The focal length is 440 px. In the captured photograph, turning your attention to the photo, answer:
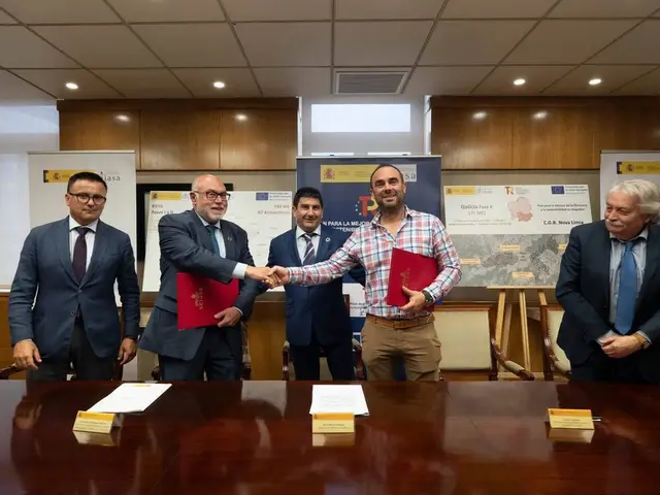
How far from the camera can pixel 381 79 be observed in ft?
13.0

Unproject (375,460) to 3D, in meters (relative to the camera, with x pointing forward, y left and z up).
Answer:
(0.99, -0.11, -0.49)

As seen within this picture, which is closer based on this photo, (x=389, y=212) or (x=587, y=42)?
(x=389, y=212)

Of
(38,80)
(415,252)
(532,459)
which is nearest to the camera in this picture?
(532,459)

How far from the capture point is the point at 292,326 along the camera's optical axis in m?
2.77

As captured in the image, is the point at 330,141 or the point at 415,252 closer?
the point at 415,252

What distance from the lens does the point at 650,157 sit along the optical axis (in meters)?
4.24

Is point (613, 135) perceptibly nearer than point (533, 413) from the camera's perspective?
No

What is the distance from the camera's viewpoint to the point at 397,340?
2.10m

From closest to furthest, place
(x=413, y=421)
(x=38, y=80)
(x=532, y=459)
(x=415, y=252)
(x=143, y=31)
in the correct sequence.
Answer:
(x=532, y=459) < (x=413, y=421) < (x=415, y=252) < (x=143, y=31) < (x=38, y=80)

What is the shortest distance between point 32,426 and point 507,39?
355cm

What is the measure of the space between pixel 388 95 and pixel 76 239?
322 centimetres

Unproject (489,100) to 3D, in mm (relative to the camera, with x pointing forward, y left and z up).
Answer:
(4417, -1585, 1456)

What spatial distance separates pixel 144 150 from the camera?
4.47m

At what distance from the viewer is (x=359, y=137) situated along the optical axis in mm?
4806

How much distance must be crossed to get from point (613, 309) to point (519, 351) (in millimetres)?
2644

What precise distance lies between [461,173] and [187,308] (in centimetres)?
341

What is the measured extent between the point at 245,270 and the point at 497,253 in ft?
9.48

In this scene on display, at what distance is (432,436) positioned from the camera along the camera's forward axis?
112cm

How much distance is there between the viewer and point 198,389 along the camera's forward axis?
5.03 feet

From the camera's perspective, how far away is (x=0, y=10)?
286cm

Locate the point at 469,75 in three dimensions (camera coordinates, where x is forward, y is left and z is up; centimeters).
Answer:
(392, -123, 151)

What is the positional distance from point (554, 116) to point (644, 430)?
3989 mm
